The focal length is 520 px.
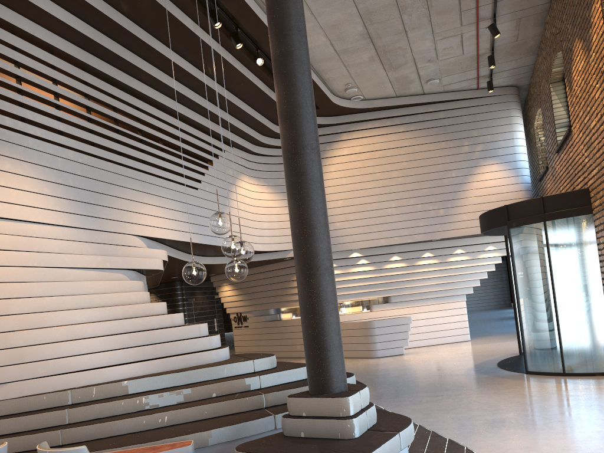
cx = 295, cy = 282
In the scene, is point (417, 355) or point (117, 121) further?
point (417, 355)

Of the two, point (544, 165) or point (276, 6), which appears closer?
point (276, 6)

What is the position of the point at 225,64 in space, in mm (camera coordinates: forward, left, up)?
(8929, 1208, 3746)

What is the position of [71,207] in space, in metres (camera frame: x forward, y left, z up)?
(6.77, 2.92, 0.98)

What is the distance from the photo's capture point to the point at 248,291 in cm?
1577

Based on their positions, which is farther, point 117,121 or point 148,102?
point 148,102

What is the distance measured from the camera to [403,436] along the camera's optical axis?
4631 mm

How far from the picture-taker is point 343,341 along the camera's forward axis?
1336 cm

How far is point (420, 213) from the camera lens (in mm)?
12604

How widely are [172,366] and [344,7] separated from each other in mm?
6149

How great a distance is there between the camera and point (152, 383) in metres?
6.13

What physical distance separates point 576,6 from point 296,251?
18.5 ft

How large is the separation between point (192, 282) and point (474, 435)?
3536 mm

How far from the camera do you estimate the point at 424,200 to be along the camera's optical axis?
1260 centimetres

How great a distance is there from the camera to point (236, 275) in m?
3.75

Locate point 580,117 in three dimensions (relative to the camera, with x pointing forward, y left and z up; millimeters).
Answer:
(7698, -4206, 2453)

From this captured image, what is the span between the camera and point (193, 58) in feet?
28.2

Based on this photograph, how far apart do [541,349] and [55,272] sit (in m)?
7.14

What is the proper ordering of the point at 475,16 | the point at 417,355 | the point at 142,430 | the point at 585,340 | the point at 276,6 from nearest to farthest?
the point at 276,6 → the point at 142,430 → the point at 585,340 → the point at 475,16 → the point at 417,355

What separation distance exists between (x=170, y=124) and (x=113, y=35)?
2.24 metres

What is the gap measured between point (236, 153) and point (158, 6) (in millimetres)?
4902

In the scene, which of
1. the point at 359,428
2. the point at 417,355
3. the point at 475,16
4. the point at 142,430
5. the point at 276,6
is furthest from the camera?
the point at 417,355

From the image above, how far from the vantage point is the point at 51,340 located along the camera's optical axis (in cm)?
591
